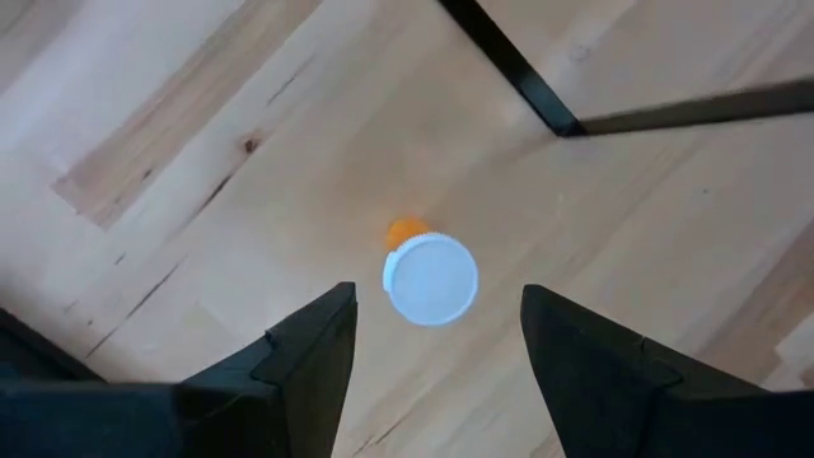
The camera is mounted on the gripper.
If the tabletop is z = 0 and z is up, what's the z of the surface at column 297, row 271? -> 0.0cm.
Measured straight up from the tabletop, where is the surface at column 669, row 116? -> 5.9cm.
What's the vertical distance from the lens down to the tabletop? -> 16.7cm.
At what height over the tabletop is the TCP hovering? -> 6.4cm.
